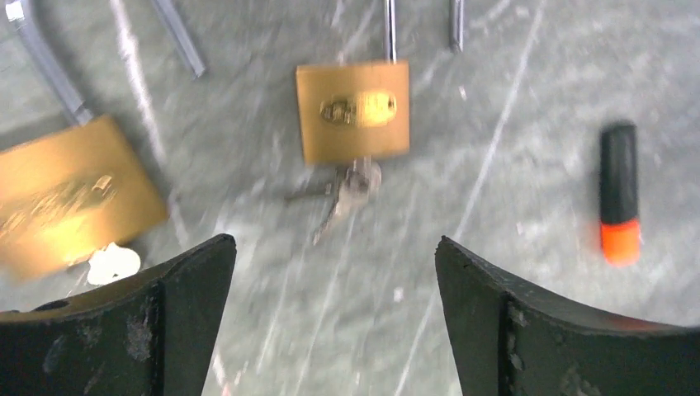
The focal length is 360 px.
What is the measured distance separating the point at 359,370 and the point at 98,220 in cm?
18.4

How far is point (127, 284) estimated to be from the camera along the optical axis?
9.1cm

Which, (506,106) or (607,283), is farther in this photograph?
(607,283)

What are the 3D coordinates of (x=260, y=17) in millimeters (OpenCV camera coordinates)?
(-40, -82, 159)

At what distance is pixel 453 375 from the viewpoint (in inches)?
10.90

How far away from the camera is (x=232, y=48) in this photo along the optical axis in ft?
0.524

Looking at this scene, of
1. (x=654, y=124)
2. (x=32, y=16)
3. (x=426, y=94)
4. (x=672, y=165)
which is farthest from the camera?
(x=672, y=165)

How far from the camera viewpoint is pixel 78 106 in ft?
0.478

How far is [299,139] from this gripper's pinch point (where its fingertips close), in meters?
0.061

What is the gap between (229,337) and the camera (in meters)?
0.206

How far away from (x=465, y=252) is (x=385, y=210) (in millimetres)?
93

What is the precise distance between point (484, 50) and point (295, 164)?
123mm

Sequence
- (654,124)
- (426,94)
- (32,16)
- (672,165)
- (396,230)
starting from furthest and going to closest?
(672,165)
(654,124)
(396,230)
(426,94)
(32,16)

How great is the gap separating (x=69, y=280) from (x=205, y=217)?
69 millimetres

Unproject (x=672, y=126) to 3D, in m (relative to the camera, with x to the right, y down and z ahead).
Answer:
(0.242, -0.055, 0.264)

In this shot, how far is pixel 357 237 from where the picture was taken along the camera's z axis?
8.29 inches

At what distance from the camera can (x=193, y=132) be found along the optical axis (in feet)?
0.544

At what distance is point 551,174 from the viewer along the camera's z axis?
0.241m

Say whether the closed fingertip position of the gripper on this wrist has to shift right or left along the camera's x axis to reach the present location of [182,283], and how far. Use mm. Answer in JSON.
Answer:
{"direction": "left", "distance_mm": 42}

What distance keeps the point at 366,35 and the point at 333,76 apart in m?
0.033

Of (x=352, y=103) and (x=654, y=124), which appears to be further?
(x=654, y=124)

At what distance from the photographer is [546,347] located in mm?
65

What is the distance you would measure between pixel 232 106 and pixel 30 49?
0.075 metres

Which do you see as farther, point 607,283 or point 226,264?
point 607,283

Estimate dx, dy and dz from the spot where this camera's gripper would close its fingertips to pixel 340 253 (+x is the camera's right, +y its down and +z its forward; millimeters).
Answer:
(1, 14, 62)

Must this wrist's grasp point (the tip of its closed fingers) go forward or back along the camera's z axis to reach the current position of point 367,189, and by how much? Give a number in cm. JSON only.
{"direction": "forward", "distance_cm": 4.4}

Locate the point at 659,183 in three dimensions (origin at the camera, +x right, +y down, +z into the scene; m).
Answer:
(0.246, -0.013, 0.279)
